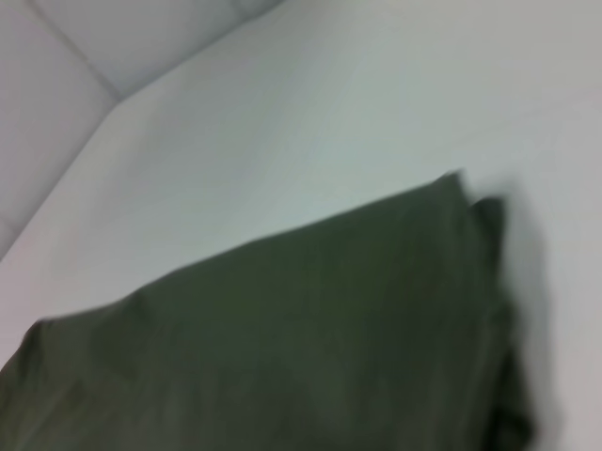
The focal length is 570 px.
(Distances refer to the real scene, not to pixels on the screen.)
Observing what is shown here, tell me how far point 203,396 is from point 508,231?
0.22 metres

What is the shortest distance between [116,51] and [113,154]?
0.970 feet

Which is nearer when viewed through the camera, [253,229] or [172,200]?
[253,229]

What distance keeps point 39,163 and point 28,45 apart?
0.765ft

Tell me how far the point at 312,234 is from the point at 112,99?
0.94 m

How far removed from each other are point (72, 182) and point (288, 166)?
61.7 centimetres

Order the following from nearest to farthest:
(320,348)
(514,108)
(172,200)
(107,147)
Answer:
(320,348) < (514,108) < (172,200) < (107,147)

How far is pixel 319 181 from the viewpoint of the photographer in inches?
19.51

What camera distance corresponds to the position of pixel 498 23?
1.626 feet

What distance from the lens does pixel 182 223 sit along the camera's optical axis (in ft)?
2.02

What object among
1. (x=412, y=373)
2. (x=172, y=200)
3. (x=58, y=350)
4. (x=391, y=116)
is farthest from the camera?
(x=172, y=200)

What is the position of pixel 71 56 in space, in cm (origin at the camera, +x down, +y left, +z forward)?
(-35.0, 47.9, 117.6)

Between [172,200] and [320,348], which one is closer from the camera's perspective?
[320,348]

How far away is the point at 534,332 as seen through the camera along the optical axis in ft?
0.90

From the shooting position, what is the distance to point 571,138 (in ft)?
1.15

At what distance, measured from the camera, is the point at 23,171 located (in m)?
1.05

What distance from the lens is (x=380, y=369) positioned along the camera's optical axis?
0.31m

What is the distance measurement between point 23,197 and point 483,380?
0.98 m

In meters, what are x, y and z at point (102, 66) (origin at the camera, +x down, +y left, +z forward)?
(-0.339, 0.427, 1.203)

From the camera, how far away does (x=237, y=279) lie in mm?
467

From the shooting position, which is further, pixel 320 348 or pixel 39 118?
pixel 39 118

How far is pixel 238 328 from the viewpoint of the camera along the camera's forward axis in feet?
1.37

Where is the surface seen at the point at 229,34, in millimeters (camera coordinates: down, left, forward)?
(-359, 143, 1062)
